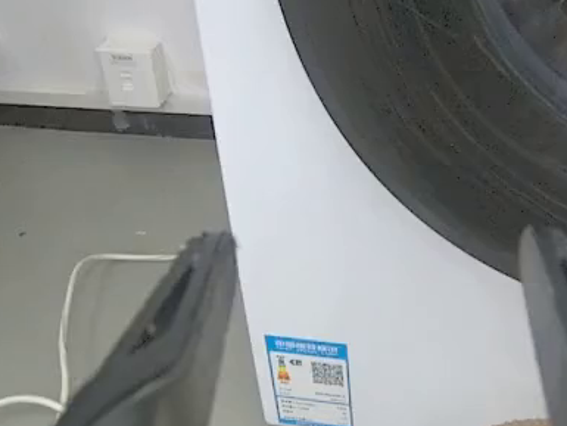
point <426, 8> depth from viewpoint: 383 mm
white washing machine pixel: <393, 385>
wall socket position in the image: <128, 71>
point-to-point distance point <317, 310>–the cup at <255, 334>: not visible
